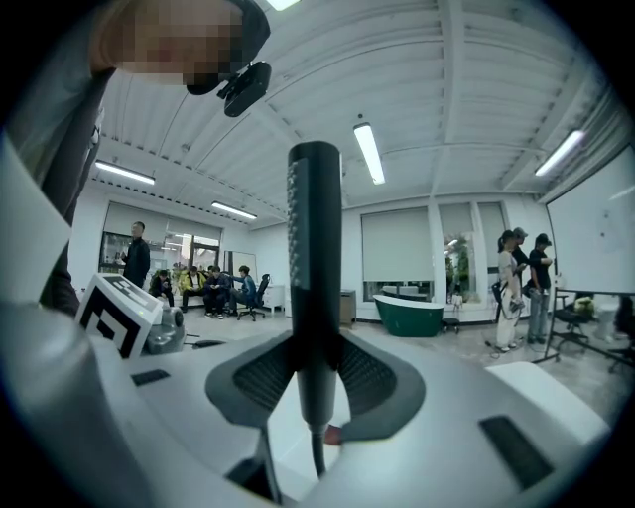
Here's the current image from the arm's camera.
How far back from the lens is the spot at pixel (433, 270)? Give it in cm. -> approximately 264.7 cm
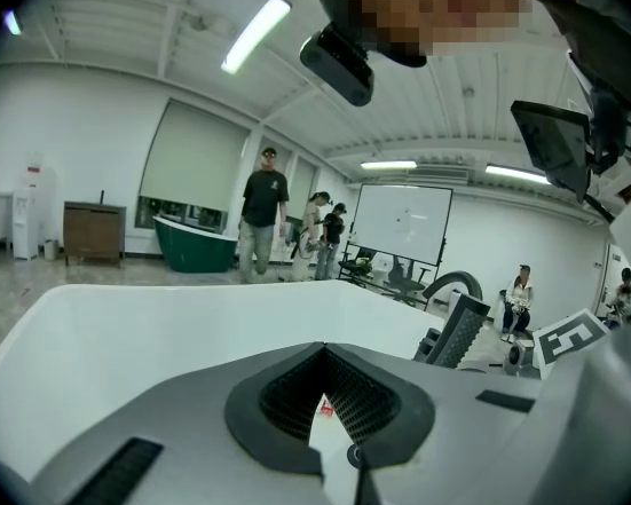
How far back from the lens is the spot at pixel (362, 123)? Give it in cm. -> approximately 242.9 cm
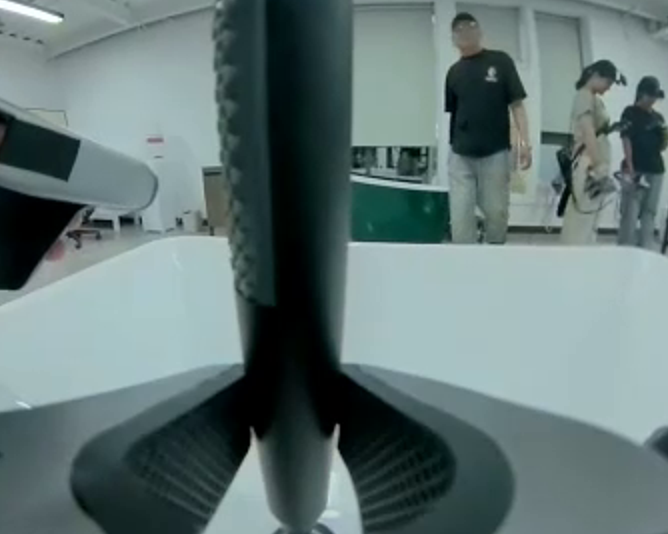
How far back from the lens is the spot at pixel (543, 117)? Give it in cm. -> approximately 276.2 cm
